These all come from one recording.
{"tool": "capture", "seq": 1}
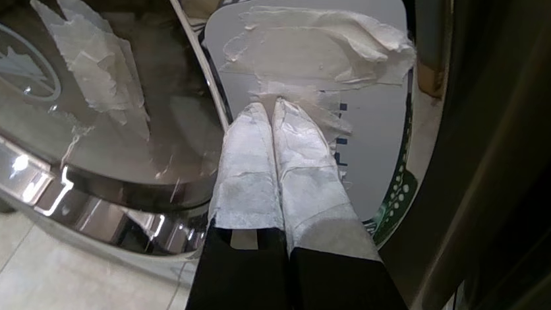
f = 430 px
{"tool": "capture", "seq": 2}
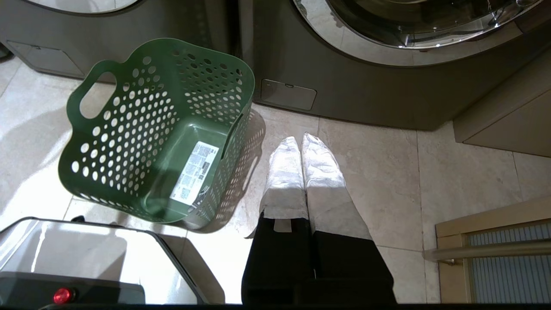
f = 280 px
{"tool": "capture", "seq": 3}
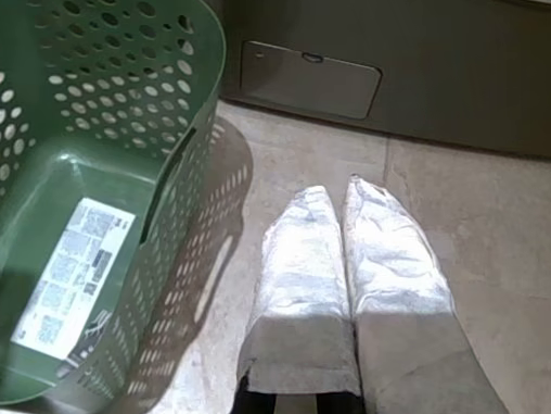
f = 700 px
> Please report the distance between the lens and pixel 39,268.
About 0.837 m.
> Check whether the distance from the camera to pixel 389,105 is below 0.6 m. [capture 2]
No.
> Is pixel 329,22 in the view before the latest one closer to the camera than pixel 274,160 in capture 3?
Yes.
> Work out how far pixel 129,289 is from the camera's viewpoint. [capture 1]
About 0.745 m.
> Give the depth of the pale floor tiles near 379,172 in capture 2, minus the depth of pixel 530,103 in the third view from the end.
0.658 m.
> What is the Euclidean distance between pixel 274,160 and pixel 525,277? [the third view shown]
About 0.349 m.
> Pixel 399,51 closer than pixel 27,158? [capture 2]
Yes.
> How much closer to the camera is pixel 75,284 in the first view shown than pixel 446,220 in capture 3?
0.147 m.
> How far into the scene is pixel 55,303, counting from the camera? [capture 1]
About 0.742 m.
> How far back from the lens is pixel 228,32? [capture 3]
About 0.808 m.
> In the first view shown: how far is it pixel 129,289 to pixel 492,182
About 0.638 m.
